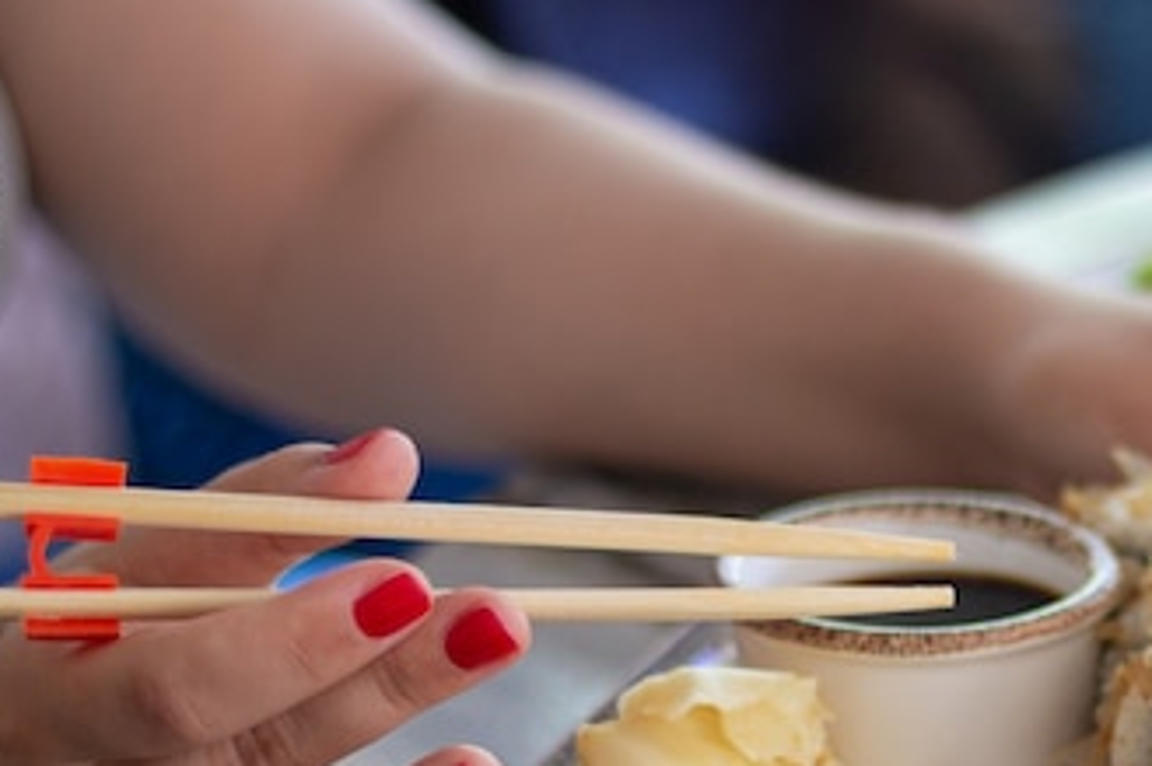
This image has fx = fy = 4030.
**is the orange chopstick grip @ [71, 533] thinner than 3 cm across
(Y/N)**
Y

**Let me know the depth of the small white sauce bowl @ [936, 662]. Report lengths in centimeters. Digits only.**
65.8

